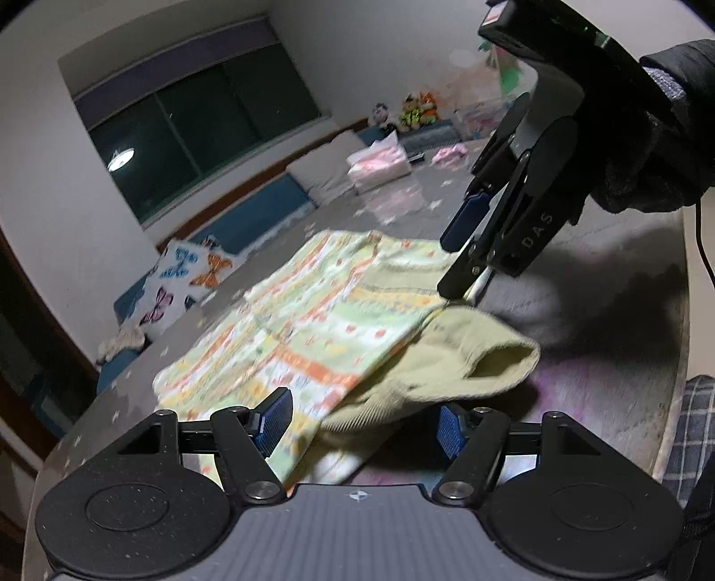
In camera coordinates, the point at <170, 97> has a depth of two hundred three centimetres.
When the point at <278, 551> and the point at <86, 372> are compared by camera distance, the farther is the point at <86, 372>.
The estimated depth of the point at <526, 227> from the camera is thirteen centimetres.
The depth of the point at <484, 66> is one hundred fifty-eight centimetres.
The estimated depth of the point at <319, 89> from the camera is two hundred seventy-one centimetres.
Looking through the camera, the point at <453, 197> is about forty-two centimetres away.
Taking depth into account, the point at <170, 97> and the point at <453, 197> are two hundred ninety centimetres apart.
